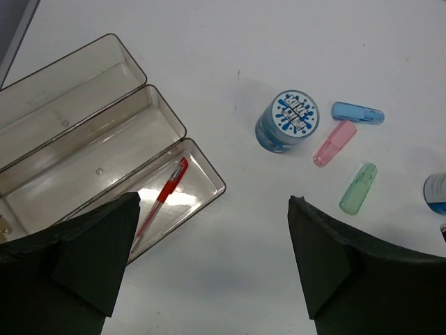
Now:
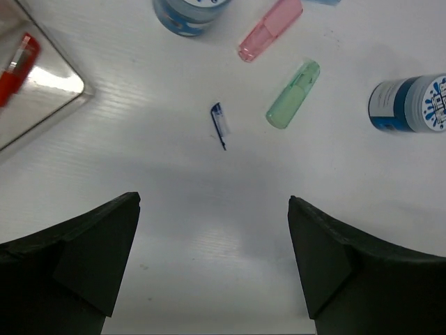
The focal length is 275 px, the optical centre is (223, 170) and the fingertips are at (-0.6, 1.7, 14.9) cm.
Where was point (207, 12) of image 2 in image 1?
[298, 139]
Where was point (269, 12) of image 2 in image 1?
[333, 133]
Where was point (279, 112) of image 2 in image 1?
[350, 202]
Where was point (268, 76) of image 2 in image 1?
[337, 176]
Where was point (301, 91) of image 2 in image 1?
[365, 185]
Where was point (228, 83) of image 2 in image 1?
[308, 182]
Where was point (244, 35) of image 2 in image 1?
[317, 149]
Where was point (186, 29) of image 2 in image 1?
[280, 149]
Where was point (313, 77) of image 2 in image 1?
[372, 175]
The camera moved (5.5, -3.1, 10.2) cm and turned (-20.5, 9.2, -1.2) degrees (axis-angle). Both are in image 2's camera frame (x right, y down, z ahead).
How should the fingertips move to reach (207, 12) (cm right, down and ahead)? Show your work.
Match in image 1: (298, 139)
Lens distortion: small
Corrected for the turn = (298, 139) rotated by (20.5, -9.2, 1.2) degrees = (259, 34)
Shift in x = 259 - 207 = 52 px
Pixels from centre = 259 - 223 = 36 px
Depth = (focal length · move right - pixels from centre · move ahead) / shift = (275 · 5.5 - 36 · 10.2) / 52 = (1512.5 - 367.2) / 52 = 1145.3 / 52 = 22.0 cm
Right of the camera = (x - centre x) · depth / focal length = (207 - 223) · 22.0 / 275 = -1.3 cm
Down from the camera = (y - centre y) · depth / focal length = (12 - 170) · 22.0 / 275 = -12.6 cm
Offset = (right, down, depth) - fingertips = (-1.3, -12.6, 22.0) - (-0.6, 1.7, 14.9) = (-0.7, -14.3, 7.1) cm
Would the fingertips close on that exact spot? no
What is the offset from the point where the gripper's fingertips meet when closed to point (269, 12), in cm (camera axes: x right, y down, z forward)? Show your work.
Match in image 1: (333, 133)
Lens distortion: small
Corrected for the turn = (333, 133) rotated by (20.5, -9.2, 1.2) degrees = (296, 30)
Shift in x = 296 - 269 = 27 px
Pixels from centre = 296 - 223 = 73 px
Depth = (focal length · move right - pixels from centre · move ahead) / shift = (275 · 5.5 - 73 · 10.2) / 27 = (1512.5 - 744.6) / 27 = 767.9 / 27 = 28.4 cm
Right of the camera ≈ 4.8 cm
Down from the camera ≈ -16.5 cm
Offset = (right, down, depth) - fingertips = (4.8, -16.5, 28.4) - (-0.6, 1.7, 14.9) = (5.4, -18.2, 13.5) cm
Would the fingertips close on that exact spot? no
